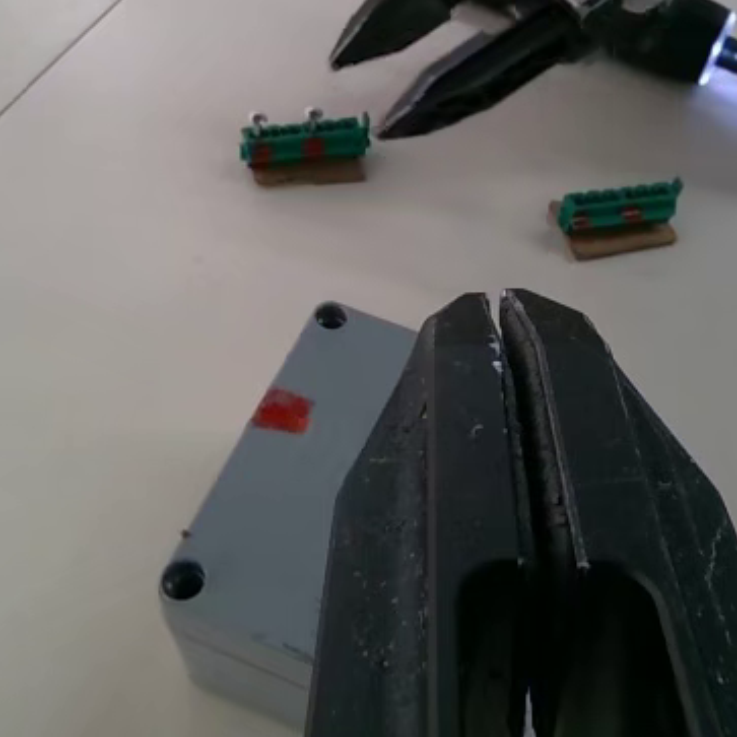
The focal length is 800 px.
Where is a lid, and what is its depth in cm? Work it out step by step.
Location: (281, 470)
Endpoints: (227, 654), (335, 303)
Apparent size = √((335 − 227)² + (654 − 303)²) = 367 px
Real size ≈ 7.9 cm
Depth = focal length × real size ÷ apparent size = 800 × 7.9 ÷ 367 = 17.2 cm
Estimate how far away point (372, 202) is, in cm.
29.7
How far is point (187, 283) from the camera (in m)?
0.265
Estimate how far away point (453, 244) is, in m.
0.289
